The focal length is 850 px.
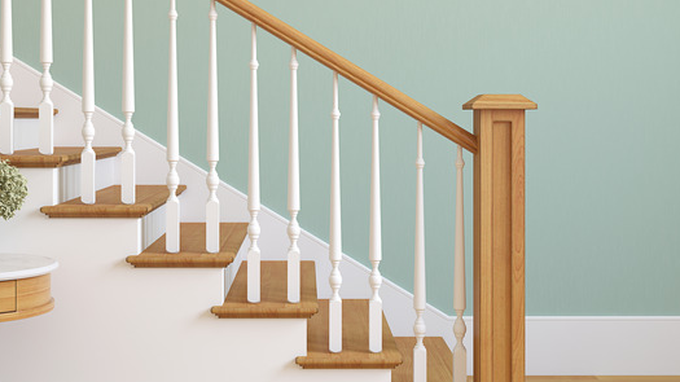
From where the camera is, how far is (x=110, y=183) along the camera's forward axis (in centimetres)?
329

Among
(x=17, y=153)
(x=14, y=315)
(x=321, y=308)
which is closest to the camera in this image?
(x=14, y=315)

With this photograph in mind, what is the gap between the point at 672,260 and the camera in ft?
11.8

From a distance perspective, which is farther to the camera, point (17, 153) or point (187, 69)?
point (187, 69)

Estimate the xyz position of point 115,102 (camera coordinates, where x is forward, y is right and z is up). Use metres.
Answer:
(3.49, -0.93, 0.37)

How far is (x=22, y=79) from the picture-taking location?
3.47 metres

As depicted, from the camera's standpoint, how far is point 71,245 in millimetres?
2479

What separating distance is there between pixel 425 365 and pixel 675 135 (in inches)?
67.3

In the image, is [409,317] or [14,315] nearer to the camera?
[14,315]

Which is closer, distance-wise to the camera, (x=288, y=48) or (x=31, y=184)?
(x=31, y=184)

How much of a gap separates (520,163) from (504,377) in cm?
63

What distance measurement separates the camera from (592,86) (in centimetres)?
354

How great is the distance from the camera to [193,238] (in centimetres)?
281

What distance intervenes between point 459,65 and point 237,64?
914mm

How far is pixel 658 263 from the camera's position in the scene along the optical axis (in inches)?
142

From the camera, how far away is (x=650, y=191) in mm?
3579

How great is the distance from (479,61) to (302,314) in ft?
5.01

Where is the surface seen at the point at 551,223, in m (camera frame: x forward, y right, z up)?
(3.56, 0.88, -0.14)

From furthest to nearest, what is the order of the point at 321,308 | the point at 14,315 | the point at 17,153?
the point at 321,308 → the point at 17,153 → the point at 14,315

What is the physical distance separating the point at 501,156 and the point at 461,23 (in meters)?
1.16

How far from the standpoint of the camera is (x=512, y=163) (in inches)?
98.5

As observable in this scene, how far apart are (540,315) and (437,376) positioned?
965mm

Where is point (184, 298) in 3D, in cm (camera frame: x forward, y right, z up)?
(250, -46, -32)
